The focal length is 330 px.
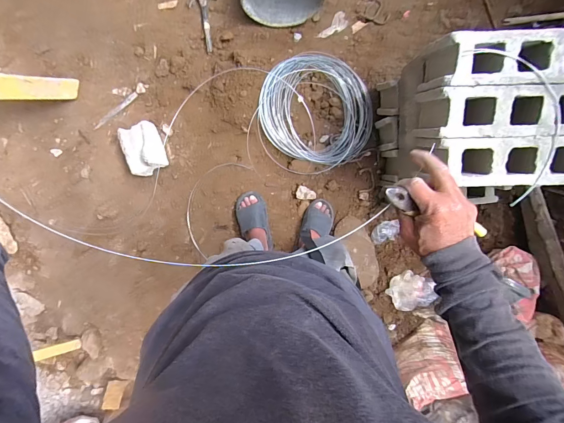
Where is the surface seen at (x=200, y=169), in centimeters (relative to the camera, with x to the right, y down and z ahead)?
(-34.4, -17.5, 138.2)

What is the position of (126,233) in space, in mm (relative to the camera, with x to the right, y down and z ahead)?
(-683, 95, 1443)

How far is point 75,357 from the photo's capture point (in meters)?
1.675

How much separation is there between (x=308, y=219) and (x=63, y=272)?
1.094 m

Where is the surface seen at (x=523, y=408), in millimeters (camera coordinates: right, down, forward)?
(242, 198, 329)

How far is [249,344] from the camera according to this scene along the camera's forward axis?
0.319 metres

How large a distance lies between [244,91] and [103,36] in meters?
0.713

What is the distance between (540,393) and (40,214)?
1721 millimetres

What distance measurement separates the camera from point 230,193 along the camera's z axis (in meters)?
1.331

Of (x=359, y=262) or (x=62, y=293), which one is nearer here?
(x=359, y=262)

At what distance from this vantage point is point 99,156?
143.3cm

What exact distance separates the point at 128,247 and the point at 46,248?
1.093ft

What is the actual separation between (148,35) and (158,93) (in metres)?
0.237

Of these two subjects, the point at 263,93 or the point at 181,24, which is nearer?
the point at 263,93

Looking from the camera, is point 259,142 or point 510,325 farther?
point 259,142

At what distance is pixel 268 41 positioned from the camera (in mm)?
1365

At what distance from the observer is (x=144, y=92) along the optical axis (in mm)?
1450

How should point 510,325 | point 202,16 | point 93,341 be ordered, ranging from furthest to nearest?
1. point 93,341
2. point 202,16
3. point 510,325

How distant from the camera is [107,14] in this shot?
139.1 cm

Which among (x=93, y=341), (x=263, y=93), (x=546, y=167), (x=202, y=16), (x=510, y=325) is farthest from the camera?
(x=93, y=341)

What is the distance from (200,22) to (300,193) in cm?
81.9

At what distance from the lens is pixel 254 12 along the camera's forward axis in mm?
1326

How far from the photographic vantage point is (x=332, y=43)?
1378 millimetres
